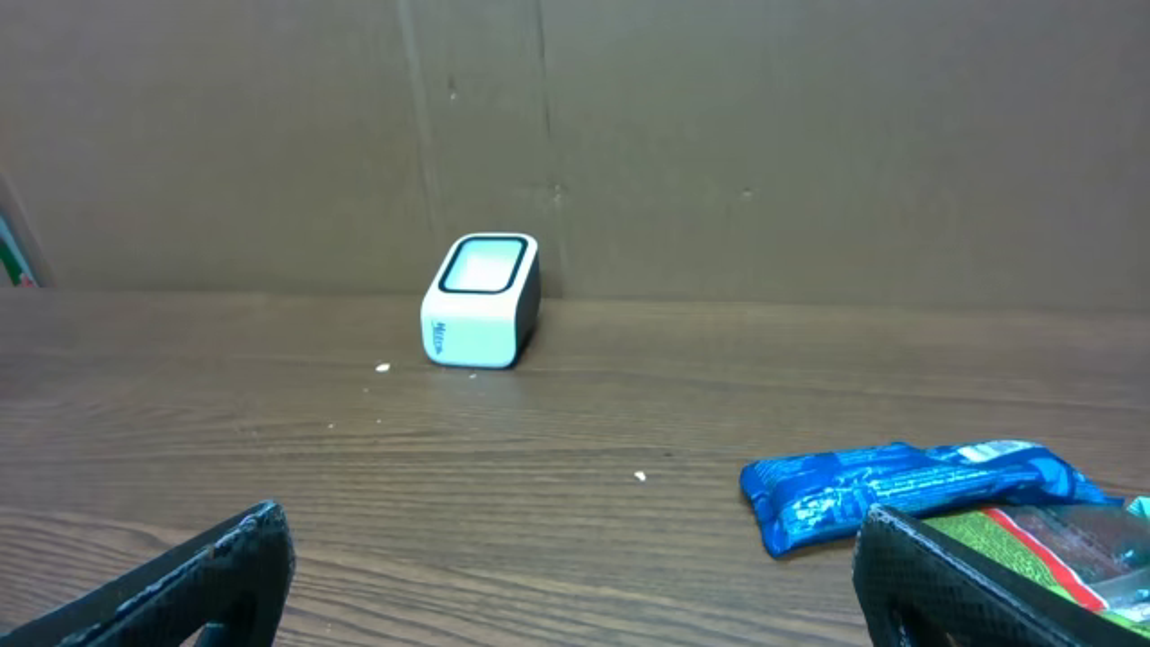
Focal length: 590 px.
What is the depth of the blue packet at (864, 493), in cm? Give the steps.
Actual size ≈ 17.2 cm
Endpoints: (755, 510), (1066, 462)
Apparent size = √((1066 − 755)² + (510 − 462)²) = 315 px
Depth = focal length × actual size / apparent size = 590 × 17.2 / 315 = 32.2 cm
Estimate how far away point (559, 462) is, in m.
0.401
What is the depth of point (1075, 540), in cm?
28.1
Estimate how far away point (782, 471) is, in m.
0.342
